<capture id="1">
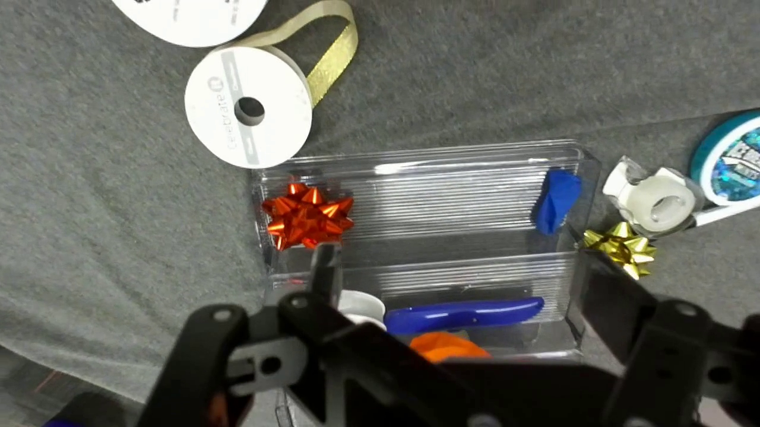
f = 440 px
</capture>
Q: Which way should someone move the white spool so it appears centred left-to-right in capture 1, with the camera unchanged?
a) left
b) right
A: b
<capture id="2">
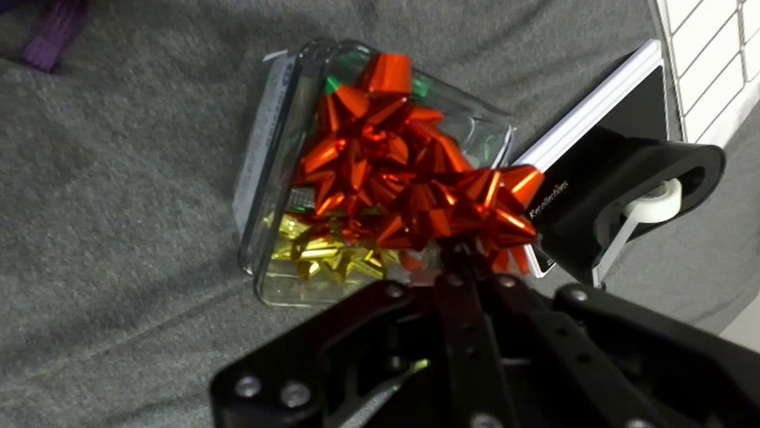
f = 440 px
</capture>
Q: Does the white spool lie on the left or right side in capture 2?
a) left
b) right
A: b
